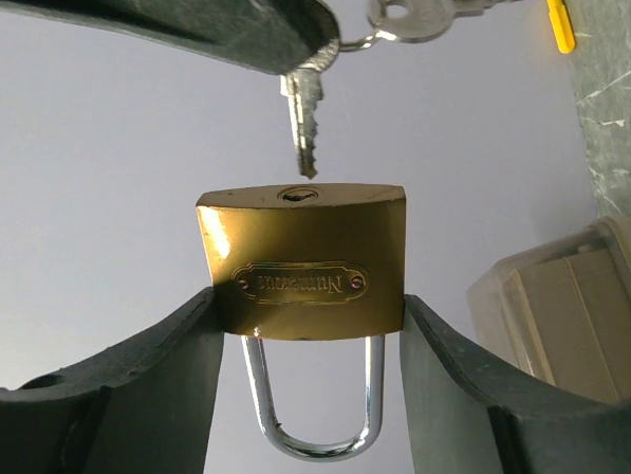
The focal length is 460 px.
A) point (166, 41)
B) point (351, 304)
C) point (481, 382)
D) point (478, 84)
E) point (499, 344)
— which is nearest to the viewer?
point (481, 382)

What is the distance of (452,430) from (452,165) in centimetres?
58.2

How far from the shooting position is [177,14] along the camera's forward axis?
0.10 metres

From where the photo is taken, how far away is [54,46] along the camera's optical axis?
591mm

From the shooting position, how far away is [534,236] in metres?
0.63

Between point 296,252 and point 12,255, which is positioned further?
point 12,255

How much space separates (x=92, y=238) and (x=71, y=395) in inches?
24.48

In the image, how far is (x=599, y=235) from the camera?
0.38 meters

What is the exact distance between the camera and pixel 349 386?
0.69 meters

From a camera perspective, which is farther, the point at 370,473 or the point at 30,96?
the point at 370,473

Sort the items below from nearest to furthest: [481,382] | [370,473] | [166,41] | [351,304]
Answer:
[481,382], [166,41], [351,304], [370,473]

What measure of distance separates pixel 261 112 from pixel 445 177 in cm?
26.2

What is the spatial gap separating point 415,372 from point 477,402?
0.05 meters

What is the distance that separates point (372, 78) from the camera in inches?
23.94

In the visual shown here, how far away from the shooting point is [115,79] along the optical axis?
598 millimetres

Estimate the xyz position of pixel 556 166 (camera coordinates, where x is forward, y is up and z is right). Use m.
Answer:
(0.608, 0.096, 0.330)

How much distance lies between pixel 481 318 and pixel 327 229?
1.422ft

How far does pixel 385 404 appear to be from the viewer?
0.68 metres

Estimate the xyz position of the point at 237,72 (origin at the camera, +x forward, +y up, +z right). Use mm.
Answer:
(591, 210, -99)

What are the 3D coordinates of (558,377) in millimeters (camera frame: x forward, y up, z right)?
(370, -118, 204)

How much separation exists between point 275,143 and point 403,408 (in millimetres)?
430

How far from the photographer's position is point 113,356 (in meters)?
0.09

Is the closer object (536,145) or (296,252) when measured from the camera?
(296,252)
